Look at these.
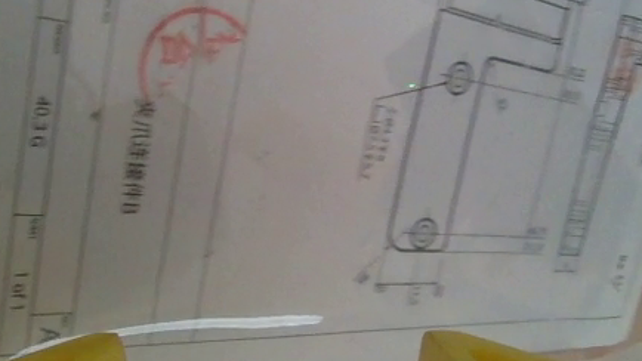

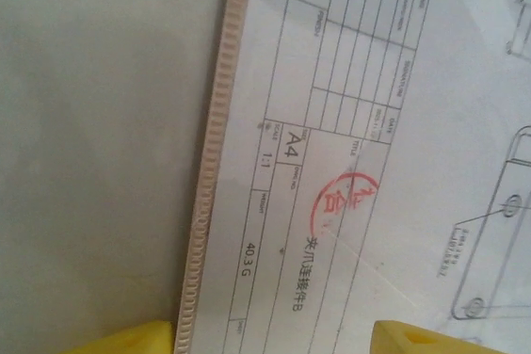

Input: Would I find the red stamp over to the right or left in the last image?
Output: Right
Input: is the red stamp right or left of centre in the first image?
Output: Left
